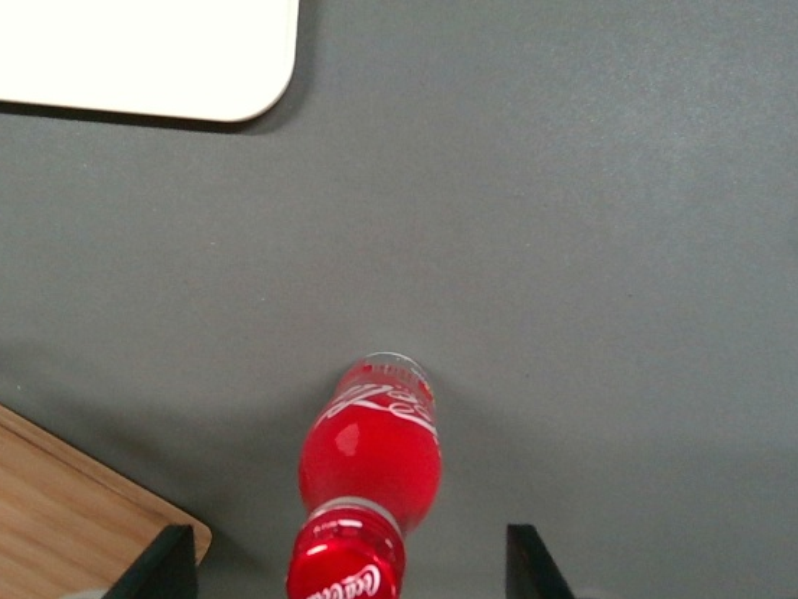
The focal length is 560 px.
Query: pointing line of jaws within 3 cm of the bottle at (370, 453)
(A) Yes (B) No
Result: A
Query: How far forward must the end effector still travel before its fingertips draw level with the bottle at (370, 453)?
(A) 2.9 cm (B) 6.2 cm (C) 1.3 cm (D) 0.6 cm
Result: A
